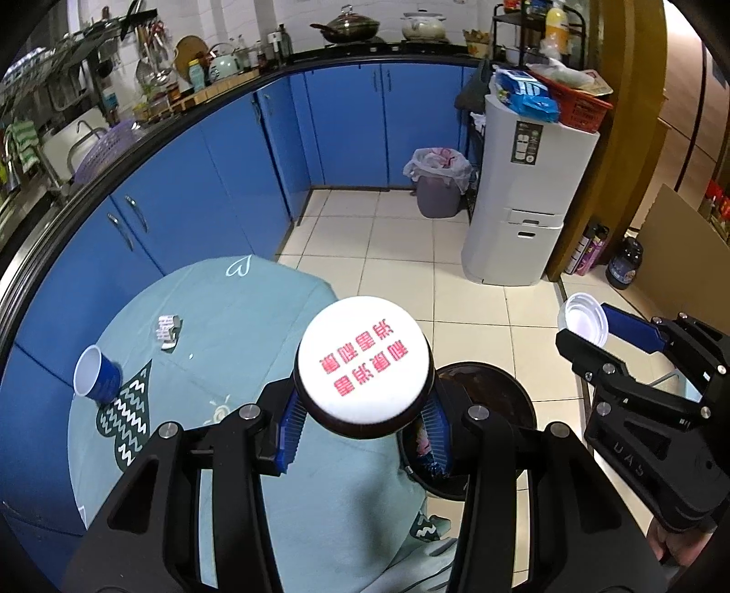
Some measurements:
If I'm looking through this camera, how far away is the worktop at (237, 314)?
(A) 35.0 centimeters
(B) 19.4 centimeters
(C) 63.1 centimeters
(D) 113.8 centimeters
A
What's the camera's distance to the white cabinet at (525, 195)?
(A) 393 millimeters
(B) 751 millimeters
B
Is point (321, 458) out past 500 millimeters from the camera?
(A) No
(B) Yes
A
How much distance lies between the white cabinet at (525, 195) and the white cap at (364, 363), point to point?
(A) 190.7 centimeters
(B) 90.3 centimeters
B
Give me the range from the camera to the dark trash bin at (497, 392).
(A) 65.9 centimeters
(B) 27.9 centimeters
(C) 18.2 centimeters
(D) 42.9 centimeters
D
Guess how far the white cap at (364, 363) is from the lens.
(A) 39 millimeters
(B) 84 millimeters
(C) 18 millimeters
B
